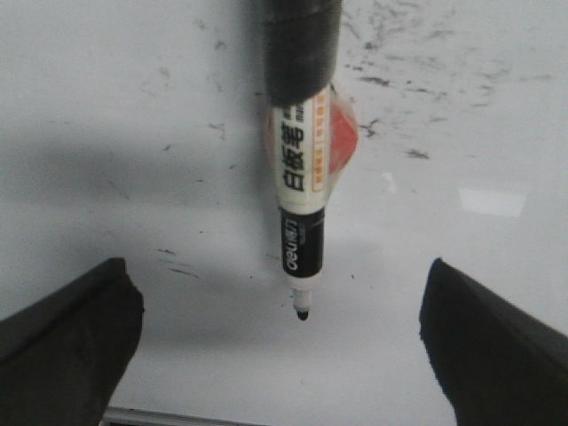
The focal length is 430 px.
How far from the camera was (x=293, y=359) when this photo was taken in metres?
0.237

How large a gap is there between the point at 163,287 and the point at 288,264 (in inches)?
3.33

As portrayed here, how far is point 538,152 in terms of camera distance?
0.141 m

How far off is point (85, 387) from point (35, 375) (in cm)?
1.6

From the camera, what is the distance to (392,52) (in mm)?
127

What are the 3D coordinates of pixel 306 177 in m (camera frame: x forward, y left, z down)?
(0.125, -0.006, -0.005)

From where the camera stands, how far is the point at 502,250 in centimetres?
16.8

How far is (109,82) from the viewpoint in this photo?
0.467ft

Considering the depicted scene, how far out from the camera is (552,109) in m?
0.132

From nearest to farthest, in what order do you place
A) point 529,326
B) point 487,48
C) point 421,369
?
point 529,326, point 487,48, point 421,369

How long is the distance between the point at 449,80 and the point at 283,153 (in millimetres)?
54

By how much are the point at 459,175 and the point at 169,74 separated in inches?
4.01

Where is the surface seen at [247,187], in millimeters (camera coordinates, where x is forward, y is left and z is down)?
(163, 14, -2)

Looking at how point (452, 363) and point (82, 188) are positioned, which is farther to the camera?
point (82, 188)

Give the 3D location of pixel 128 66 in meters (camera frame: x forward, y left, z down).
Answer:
(0.138, 0.049, -0.040)

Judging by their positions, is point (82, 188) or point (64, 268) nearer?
point (82, 188)

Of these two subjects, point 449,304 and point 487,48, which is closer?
point 449,304

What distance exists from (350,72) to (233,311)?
0.131m

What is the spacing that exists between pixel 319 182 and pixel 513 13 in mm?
69

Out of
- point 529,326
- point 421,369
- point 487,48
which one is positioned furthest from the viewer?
point 421,369

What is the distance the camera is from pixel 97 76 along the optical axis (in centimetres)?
14.1

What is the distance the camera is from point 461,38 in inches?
4.82

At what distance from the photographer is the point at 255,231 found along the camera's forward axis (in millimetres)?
176
